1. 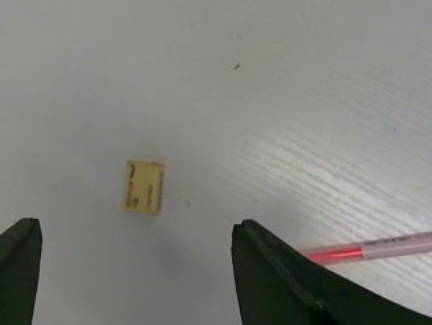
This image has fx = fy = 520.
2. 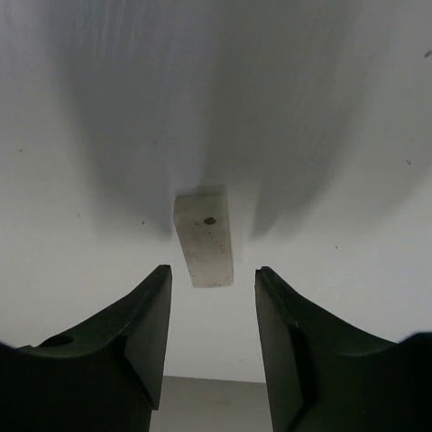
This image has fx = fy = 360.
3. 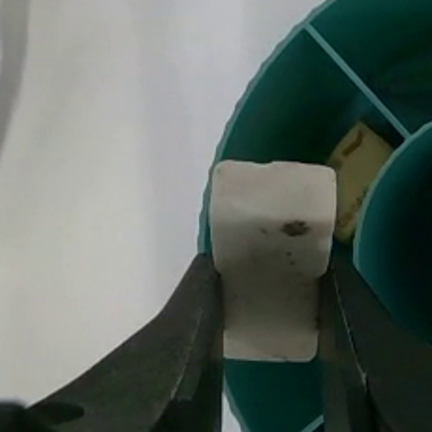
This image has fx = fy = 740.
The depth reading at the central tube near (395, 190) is 15.8 centimetres.
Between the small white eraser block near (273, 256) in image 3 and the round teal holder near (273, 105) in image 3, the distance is 7.4 centimetres.
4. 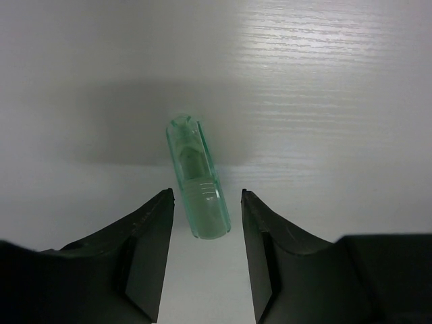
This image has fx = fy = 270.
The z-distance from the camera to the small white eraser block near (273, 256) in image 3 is 12.9 centimetres.
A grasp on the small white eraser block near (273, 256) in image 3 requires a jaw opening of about 2.0 centimetres.
